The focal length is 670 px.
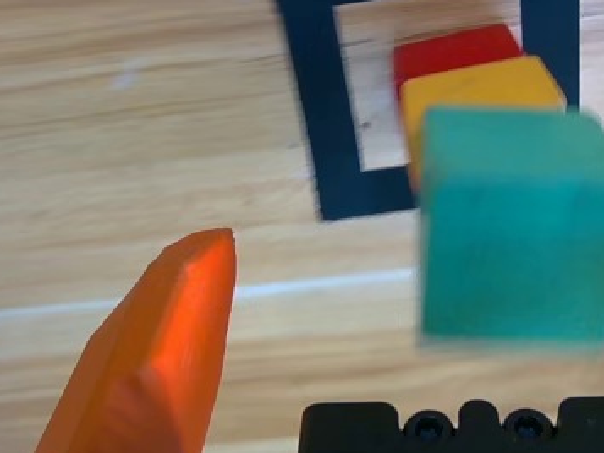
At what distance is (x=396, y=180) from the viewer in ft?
0.838

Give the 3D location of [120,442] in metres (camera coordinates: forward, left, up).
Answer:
(0.095, 0.024, -0.029)

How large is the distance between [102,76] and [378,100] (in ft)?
0.328

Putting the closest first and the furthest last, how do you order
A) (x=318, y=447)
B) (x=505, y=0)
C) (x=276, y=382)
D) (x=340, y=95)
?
(x=318, y=447) < (x=505, y=0) < (x=340, y=95) < (x=276, y=382)

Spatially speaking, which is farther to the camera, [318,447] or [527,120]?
[527,120]

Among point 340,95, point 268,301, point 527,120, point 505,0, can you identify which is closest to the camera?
point 527,120

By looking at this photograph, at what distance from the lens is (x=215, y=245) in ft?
0.430

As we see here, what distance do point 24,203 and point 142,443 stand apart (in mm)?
208

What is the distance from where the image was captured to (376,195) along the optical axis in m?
0.260

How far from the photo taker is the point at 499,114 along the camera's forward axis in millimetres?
151

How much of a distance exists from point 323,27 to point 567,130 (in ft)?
0.373

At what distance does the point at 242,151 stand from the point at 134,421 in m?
0.169

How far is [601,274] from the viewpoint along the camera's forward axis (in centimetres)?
12.6

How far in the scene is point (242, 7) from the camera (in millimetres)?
230

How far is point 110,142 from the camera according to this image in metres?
0.264

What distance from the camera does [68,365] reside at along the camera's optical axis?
0.326 meters

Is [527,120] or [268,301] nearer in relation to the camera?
[527,120]

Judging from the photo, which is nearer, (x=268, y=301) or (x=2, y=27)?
(x=2, y=27)

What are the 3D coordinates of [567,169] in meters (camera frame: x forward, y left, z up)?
(0.122, -0.051, 0.011)

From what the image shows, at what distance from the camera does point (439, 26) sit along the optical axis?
0.224 meters

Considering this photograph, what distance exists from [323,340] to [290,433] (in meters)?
0.061

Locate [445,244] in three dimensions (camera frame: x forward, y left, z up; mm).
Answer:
(128, -28, -3)
